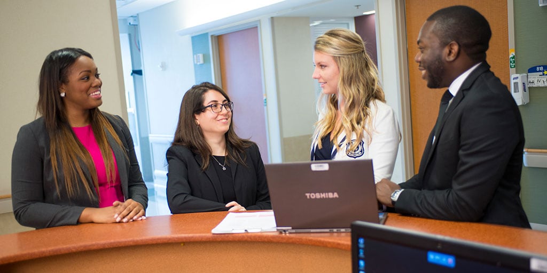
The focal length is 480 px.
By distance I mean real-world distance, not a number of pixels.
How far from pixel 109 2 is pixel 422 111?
3.05 metres

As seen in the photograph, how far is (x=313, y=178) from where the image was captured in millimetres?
1552

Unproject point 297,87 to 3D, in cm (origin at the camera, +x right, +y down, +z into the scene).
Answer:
(35, -71, 682)

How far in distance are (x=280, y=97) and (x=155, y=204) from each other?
8.00 ft

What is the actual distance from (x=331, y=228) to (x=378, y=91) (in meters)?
0.98

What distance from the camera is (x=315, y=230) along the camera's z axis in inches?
64.9

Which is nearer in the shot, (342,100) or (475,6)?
(342,100)

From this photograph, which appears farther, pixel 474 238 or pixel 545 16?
pixel 545 16

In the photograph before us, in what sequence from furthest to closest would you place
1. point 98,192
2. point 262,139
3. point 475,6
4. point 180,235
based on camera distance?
point 262,139 → point 475,6 → point 98,192 → point 180,235

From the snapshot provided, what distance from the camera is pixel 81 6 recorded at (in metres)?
3.61

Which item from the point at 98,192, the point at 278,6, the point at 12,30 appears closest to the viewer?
the point at 98,192

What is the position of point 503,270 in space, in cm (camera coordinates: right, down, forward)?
(35, 20, 73)

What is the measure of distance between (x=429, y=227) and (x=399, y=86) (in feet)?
11.4

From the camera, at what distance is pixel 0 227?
343 centimetres

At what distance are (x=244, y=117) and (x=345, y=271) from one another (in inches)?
232

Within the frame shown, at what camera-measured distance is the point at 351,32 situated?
7.78 ft

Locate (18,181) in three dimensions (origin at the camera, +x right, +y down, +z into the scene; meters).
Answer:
(-1.10, 0.19, 2.06)

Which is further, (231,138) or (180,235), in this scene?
(231,138)

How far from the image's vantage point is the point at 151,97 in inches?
341

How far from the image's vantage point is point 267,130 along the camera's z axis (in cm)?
690

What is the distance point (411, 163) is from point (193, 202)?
10.5 feet

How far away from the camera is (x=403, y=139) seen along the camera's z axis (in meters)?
4.87

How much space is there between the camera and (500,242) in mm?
1326
